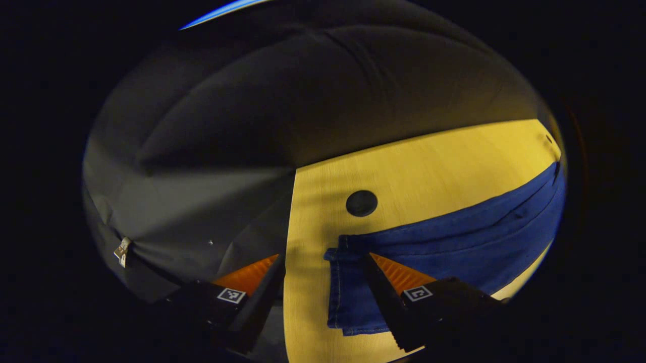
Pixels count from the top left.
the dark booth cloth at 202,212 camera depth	268mm
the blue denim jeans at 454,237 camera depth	140mm
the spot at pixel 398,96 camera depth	179mm
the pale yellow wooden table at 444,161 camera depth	224mm
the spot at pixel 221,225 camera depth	302mm
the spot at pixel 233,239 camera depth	334mm
